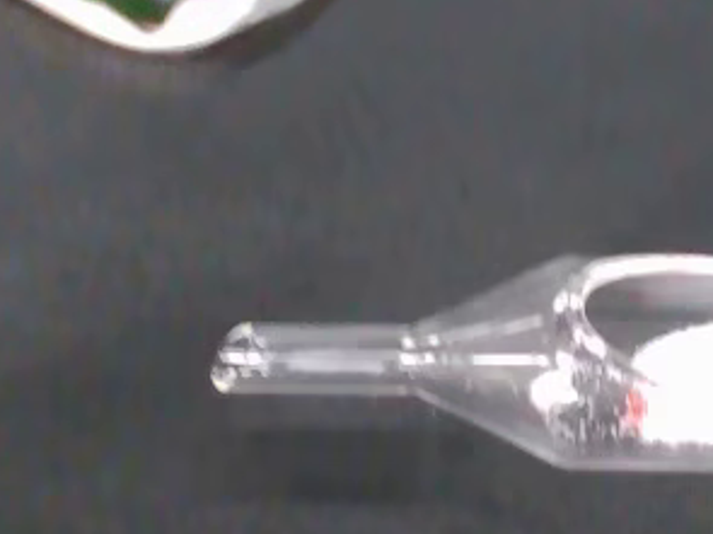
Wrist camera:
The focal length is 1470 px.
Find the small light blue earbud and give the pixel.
small light blue earbud not visible
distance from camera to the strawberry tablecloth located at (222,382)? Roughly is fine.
no strawberry tablecloth visible
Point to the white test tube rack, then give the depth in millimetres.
not in frame
